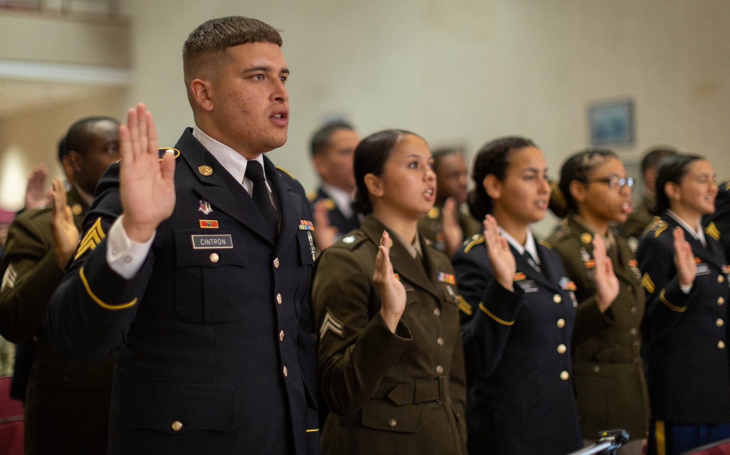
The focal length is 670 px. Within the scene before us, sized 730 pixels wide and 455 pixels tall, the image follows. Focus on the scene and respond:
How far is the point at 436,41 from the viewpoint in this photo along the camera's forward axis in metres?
7.05

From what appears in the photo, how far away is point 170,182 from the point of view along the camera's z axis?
125 cm

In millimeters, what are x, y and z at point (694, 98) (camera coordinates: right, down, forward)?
(2529, -987, 5137)

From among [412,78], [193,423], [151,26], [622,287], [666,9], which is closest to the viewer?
[193,423]

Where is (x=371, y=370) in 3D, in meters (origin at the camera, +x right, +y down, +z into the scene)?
(0.02, 0.37, 1.73)

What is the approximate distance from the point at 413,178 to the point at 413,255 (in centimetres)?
25

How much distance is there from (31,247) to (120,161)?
129 cm

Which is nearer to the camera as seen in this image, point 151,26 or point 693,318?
point 693,318

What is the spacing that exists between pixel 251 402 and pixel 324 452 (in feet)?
2.33

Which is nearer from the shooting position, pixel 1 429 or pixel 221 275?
pixel 221 275

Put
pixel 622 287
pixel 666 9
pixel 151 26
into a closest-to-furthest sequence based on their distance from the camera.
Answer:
1. pixel 622 287
2. pixel 666 9
3. pixel 151 26

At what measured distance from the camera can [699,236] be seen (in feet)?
10.2

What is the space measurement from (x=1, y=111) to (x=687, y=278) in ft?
41.0

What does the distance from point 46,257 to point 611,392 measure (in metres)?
2.12

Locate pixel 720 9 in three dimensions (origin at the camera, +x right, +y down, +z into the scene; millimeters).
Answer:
(2635, -1616, 4965)

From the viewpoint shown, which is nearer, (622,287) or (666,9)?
(622,287)

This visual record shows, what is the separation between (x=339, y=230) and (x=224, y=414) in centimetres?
265

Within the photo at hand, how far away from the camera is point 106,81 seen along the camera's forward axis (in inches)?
402

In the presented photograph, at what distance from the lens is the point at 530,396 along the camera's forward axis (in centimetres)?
231

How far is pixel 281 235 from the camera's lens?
152cm

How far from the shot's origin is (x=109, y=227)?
1.29 m

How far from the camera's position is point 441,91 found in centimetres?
704

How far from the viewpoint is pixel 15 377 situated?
2.45 meters
